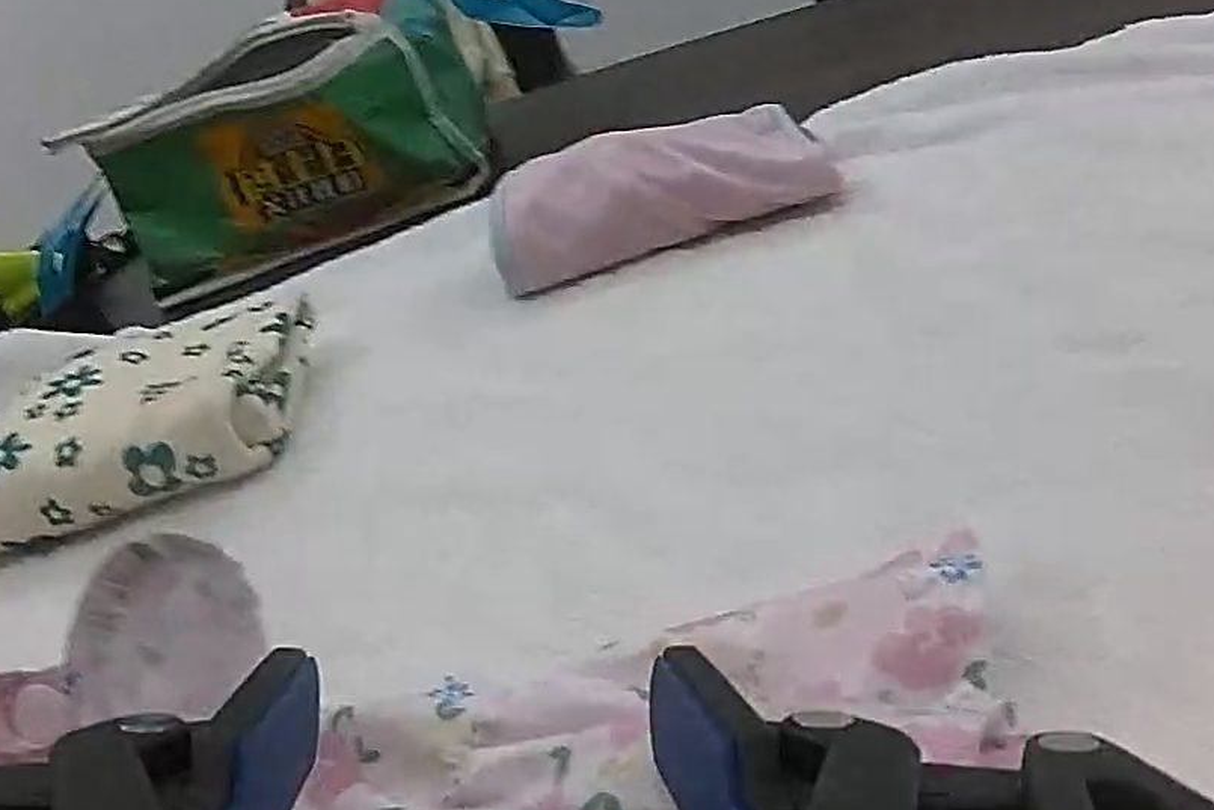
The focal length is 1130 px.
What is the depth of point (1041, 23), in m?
0.658
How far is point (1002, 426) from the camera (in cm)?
29.3
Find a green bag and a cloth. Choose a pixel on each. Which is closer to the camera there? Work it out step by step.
Green bag: at (324, 130), depth ≈ 77.4 cm
Cloth: at (610, 198), depth ≈ 51.5 cm
Depths: 51.5 < 77.4
Answer: cloth
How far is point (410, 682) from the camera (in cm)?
29.8
